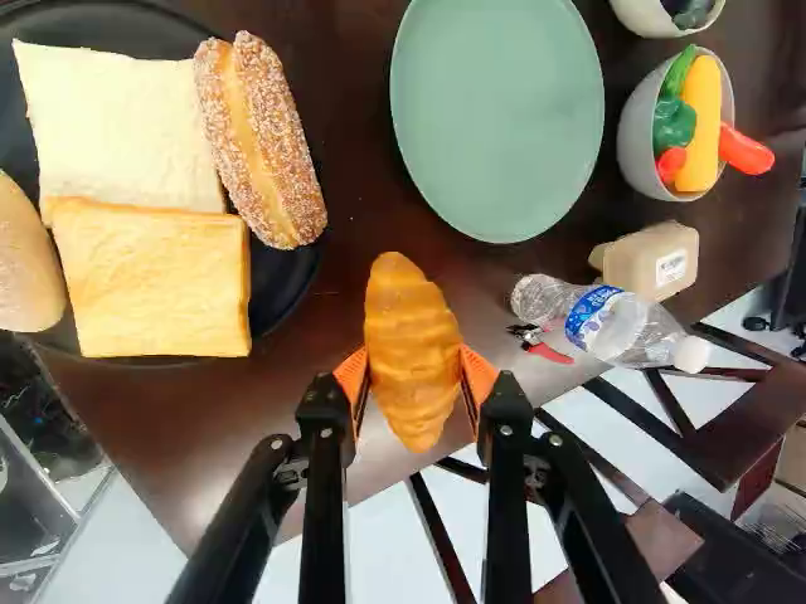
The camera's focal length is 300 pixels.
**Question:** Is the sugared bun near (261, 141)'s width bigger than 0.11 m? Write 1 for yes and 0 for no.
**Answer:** 0

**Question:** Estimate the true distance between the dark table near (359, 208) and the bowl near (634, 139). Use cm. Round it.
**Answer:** 32

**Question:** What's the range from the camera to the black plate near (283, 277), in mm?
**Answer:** 262

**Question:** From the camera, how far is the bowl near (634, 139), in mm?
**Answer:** 332

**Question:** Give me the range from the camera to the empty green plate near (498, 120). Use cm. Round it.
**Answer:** 31

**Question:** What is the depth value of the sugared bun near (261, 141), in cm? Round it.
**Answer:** 19

